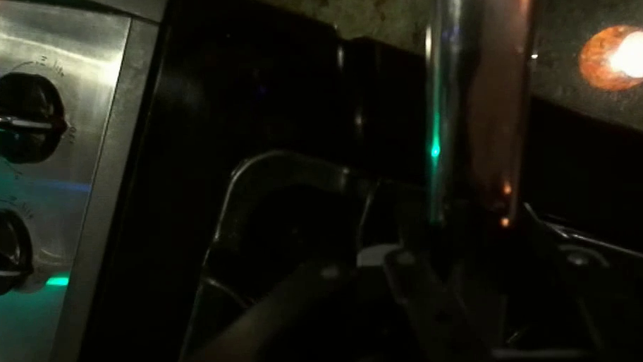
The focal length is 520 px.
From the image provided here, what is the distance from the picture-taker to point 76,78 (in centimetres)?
27.7

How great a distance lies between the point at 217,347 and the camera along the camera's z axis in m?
0.094

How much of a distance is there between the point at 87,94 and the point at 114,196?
0.177 feet

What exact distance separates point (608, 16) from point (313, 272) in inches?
10.03

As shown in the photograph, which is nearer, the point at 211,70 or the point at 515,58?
the point at 515,58

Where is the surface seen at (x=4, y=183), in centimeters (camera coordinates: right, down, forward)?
(-17.0, 0.1, 29.5)

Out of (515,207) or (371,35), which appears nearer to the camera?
(515,207)

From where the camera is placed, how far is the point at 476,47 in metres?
0.128

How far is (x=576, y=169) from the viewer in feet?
0.900

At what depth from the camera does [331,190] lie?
9.91 inches

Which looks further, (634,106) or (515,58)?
(634,106)

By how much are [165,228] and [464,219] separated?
18.7 cm

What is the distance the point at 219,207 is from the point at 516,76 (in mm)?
188

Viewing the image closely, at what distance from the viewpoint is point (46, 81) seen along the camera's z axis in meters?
0.281

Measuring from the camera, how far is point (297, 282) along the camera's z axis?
112 millimetres

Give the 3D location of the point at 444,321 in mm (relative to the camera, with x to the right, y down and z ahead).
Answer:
(22, 25, 90)

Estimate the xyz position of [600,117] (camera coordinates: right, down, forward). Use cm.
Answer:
(15.8, -3.6, 28.1)

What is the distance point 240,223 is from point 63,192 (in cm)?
10.1

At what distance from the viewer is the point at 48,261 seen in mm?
287

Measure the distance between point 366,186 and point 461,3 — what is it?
5.19 inches

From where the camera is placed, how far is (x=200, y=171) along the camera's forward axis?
27.7 cm
